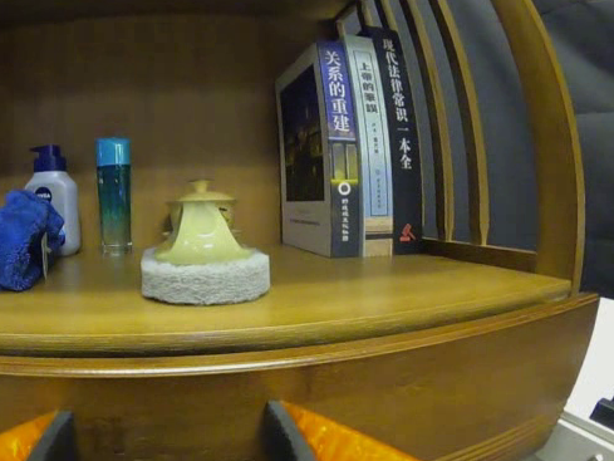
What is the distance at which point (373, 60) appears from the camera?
40.8 cm

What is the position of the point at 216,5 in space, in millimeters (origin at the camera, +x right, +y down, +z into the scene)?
(-98, -372, 502)

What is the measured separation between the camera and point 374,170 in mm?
412

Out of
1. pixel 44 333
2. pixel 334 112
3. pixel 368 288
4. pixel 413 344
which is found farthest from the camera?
pixel 334 112

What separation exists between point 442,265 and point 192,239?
22.9 cm

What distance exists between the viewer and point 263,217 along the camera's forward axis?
56.9cm

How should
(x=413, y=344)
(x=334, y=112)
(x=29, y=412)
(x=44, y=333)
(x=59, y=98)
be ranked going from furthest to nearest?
(x=59, y=98) > (x=334, y=112) > (x=413, y=344) > (x=44, y=333) > (x=29, y=412)

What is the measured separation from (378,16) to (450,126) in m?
0.198

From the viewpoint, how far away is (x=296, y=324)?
7.27 inches

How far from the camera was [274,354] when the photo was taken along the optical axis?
0.165m

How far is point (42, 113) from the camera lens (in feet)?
1.467

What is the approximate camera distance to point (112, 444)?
13.3 cm

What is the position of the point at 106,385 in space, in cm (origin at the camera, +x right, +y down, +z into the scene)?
(-7.3, 6.9, 13.2)

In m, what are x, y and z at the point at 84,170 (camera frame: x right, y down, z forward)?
(-0.285, -0.096, 0.477)

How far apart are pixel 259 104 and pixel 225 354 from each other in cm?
47.2

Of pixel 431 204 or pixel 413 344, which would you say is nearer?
pixel 413 344

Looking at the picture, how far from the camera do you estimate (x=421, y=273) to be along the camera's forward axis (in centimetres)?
31.9

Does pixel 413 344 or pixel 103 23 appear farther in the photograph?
pixel 103 23

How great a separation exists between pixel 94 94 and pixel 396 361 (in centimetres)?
51.5

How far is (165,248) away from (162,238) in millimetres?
299

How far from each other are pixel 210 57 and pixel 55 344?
512mm

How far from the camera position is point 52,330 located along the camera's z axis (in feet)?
0.487
